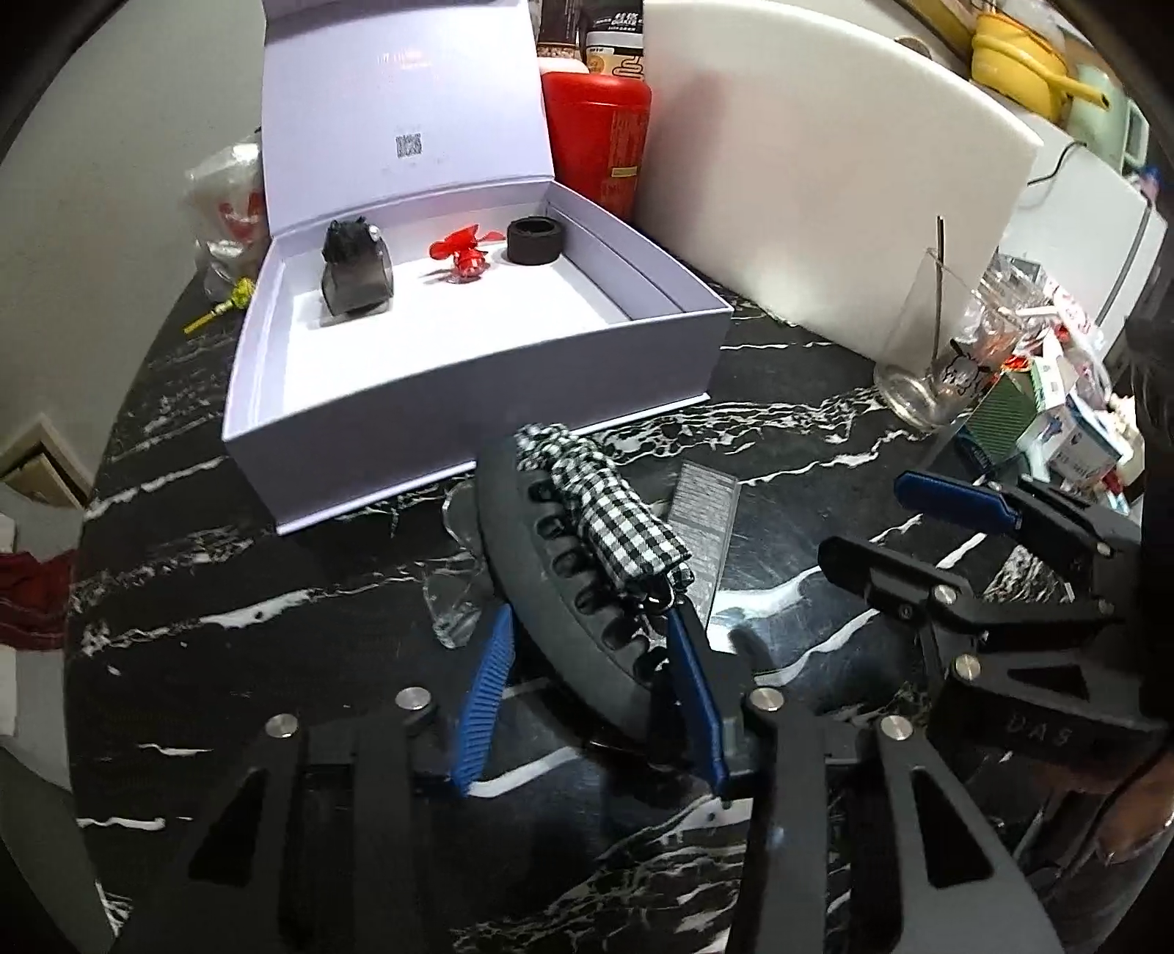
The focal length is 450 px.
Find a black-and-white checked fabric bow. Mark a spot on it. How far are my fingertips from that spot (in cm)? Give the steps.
Where the fingertips would meet: at (584, 613), depth ≈ 13.1 cm
Black-and-white checked fabric bow: at (637, 548), depth ≈ 12.7 cm
Forward = object depth - fingertip depth = 12.7 - 13.1 = -0.4 cm
Right of the fingertips ≈ 1.5 cm
Down from the fingertips ≈ -2.0 cm
Distance = √(forward² + right² + down²) = √((-0.4)² + 1.5² + (-2.0)²) = 2.5 cm
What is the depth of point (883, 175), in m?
0.19
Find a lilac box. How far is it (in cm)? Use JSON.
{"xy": [397, 412], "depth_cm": 15.2}
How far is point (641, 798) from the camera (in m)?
0.12
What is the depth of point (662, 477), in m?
0.20
